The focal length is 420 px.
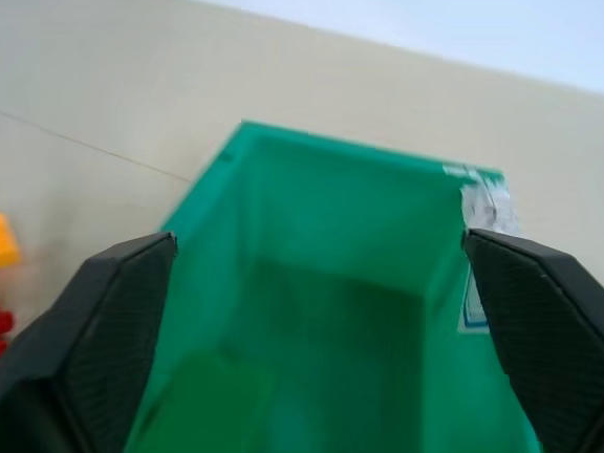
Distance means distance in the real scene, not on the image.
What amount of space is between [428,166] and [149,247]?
15.1cm

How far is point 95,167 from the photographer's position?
334 millimetres

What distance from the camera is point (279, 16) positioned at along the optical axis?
55.7cm

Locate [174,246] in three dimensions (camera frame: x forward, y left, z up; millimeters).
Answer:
(102, 31, -5)

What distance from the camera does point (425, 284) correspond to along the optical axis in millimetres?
242

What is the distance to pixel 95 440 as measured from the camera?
6.3 cm

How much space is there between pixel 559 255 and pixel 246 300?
18.8cm

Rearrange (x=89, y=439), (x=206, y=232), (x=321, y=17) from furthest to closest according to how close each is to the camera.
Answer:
1. (x=321, y=17)
2. (x=206, y=232)
3. (x=89, y=439)

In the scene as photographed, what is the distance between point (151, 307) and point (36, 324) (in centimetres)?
2.3

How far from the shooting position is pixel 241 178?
20.6cm

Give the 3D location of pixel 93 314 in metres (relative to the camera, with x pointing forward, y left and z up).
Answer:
(0.060, 0.030, -0.013)

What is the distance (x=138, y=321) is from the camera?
0.076 meters

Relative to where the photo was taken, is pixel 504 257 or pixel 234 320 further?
pixel 234 320

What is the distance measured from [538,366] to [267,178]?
6.84 inches

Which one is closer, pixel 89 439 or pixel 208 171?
pixel 89 439

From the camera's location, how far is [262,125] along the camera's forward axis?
8.59 inches

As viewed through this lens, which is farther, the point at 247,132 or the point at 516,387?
the point at 247,132

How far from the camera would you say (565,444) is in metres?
0.066

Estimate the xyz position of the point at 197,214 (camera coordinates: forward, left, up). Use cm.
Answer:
(17.2, 4.3, 0.5)

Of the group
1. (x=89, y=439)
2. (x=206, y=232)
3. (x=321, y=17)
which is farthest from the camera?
(x=321, y=17)

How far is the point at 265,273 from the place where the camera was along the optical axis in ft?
0.831

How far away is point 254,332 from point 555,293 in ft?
0.597
